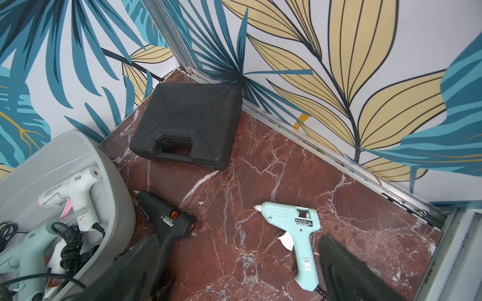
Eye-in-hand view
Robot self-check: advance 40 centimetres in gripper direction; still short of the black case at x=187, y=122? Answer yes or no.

no

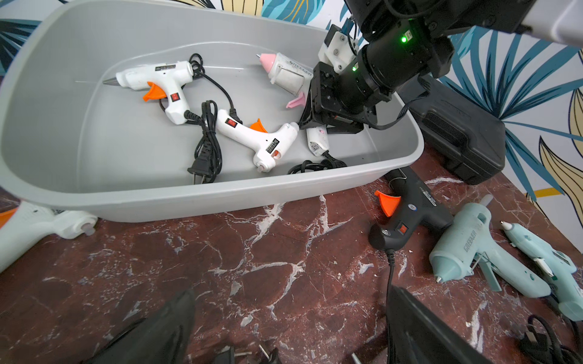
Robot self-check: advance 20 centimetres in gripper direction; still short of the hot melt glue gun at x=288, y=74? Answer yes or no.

yes

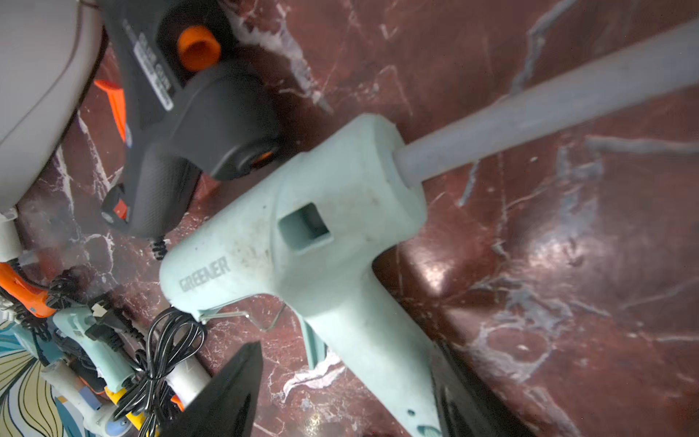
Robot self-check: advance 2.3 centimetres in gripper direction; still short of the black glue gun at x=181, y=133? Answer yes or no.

yes

